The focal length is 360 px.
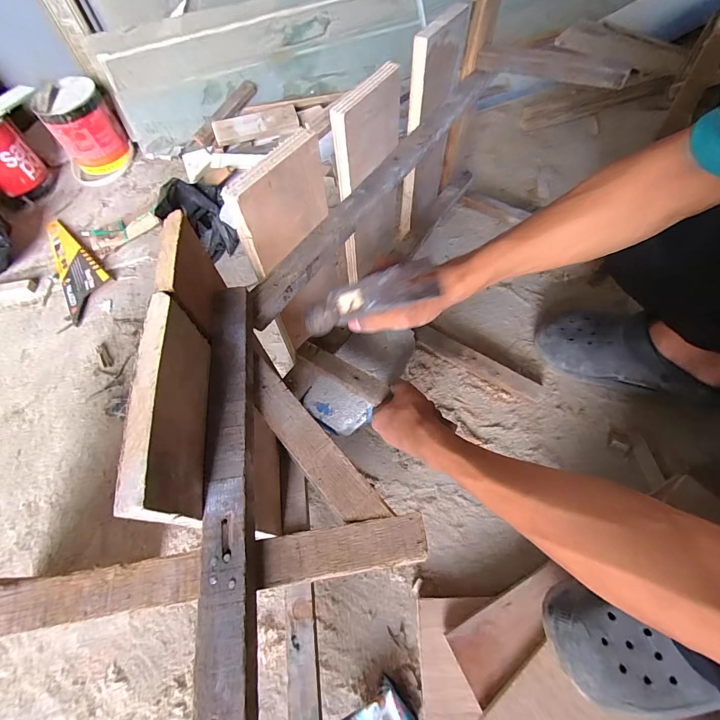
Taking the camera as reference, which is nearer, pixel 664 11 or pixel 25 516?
pixel 25 516

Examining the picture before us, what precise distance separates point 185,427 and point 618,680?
0.44 metres

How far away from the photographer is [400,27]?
40.70 inches

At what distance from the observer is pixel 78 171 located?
924mm

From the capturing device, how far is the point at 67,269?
75.9 centimetres

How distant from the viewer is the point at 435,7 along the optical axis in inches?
42.16

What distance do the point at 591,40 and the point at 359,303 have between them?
1.44m

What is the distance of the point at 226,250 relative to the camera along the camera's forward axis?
0.75 metres

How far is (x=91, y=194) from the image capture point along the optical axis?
35.02 inches

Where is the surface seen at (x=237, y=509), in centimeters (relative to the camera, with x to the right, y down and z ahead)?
(-8.2, 9.9, 23.7)

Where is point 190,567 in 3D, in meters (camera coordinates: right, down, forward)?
(-0.115, 0.141, 0.242)

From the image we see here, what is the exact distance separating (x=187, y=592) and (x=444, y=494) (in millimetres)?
359

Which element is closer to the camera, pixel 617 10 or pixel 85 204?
pixel 85 204

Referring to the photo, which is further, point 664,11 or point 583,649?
point 664,11

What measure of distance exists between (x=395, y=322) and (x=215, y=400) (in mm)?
179

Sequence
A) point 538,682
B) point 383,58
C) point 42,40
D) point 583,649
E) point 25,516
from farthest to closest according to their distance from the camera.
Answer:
point 383,58 → point 42,40 → point 25,516 → point 538,682 → point 583,649

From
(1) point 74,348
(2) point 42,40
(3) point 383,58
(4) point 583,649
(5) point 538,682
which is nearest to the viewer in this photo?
(4) point 583,649

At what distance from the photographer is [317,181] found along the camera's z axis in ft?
1.21

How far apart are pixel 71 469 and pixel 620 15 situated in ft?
6.38

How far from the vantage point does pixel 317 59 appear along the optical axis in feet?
3.23

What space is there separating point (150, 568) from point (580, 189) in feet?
1.59

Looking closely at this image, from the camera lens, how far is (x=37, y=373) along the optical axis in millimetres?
643

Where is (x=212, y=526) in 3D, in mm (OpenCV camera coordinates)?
(-96, 109, 232)
